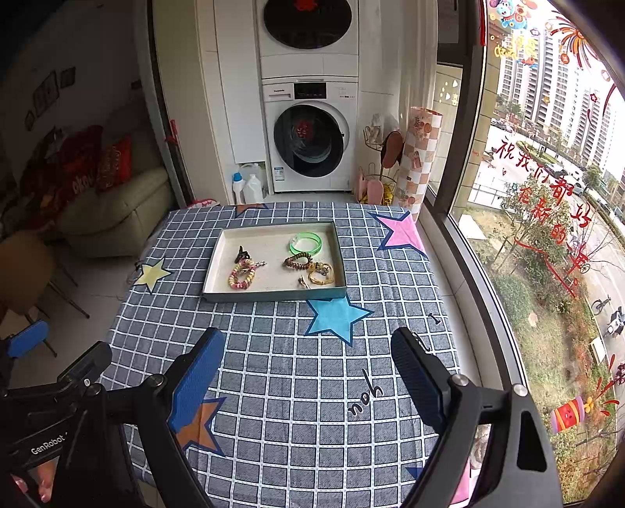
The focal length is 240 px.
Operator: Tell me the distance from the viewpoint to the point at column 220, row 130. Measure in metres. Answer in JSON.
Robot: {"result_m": 1.24}
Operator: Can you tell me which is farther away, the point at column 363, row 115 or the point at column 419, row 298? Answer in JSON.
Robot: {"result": "point at column 363, row 115"}
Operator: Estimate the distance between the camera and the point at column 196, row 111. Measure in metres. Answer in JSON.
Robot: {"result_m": 1.00}
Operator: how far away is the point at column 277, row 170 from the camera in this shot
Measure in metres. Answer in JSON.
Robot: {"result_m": 1.61}
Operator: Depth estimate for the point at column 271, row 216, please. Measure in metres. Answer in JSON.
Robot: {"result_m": 0.67}
